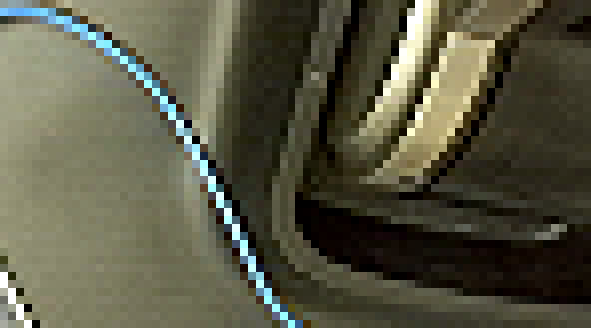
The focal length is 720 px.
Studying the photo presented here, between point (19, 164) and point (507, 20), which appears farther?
point (19, 164)

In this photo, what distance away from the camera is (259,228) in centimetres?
30.0

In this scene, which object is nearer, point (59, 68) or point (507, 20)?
point (507, 20)

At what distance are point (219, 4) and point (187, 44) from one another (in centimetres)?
2.0

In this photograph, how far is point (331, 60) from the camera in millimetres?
269

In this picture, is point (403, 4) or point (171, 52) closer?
point (403, 4)

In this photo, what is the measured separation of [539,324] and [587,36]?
6.97 inches

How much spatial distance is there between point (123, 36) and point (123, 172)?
0.05 m

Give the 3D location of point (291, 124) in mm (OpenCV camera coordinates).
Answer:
(-1, -15, 274)

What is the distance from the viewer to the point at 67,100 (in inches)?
11.39

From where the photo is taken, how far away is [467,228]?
359 millimetres

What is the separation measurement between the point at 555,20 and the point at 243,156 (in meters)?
0.14

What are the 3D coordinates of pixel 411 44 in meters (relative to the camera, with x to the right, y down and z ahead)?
(0.037, -0.038, 0.232)

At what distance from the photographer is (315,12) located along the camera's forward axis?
0.28 meters

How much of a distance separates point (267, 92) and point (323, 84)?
0.03 m

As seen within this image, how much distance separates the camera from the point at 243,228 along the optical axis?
0.976 feet

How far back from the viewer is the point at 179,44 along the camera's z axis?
11.59 inches

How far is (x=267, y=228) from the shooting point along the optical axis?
29.9 centimetres

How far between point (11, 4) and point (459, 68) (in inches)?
6.68

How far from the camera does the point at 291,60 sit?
28.6cm

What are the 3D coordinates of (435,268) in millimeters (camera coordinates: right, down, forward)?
(64, 48, 323)
